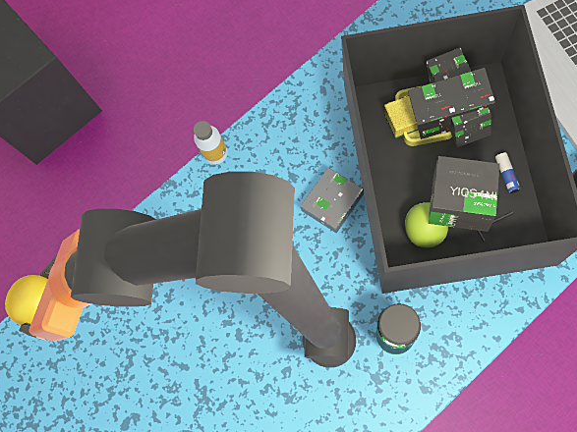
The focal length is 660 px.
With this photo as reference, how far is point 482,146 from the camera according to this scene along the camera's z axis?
3.834 feet

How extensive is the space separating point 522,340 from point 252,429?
994 mm

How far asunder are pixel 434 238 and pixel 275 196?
66.5 centimetres

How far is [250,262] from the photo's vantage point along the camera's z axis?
1.419 feet

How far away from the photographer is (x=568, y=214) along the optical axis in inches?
38.94

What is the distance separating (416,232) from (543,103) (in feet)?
0.93

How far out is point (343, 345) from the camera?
3.206 feet

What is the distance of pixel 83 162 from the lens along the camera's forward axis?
6.842 ft

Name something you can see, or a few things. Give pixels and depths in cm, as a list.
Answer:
- battery (507, 173): 112.8 cm
- bottle (209, 142): 114.2 cm
- box (450, 101): 106.6 cm

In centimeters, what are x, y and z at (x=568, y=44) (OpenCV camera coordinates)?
(51.6, -31.6, 119.8)

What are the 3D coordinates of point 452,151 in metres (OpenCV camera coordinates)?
(0.295, -0.115, 1.172)

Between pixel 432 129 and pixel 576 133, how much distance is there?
0.882 feet

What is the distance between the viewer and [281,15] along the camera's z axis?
2166 millimetres

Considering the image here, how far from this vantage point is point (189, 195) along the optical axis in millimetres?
1206

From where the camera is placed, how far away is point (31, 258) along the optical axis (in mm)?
2008
